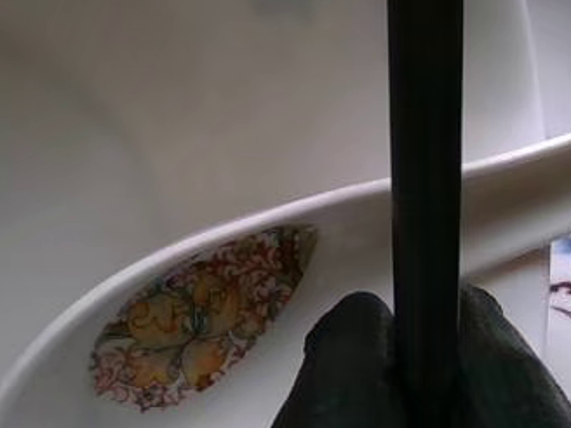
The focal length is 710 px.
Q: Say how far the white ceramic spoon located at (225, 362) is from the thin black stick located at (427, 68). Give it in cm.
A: 6.5
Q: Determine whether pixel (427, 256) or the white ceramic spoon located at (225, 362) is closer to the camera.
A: pixel (427, 256)
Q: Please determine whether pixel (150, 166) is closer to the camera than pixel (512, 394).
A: nope
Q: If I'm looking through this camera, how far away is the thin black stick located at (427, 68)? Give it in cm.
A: 7.0
